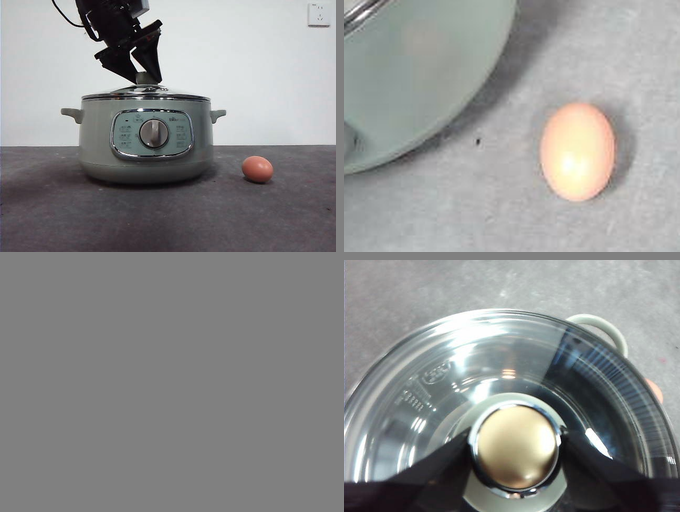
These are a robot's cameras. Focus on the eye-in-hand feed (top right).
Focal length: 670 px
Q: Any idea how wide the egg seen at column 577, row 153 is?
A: Approximately 4.3 centimeters.
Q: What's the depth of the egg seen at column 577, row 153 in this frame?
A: Maybe 37.1 centimeters.
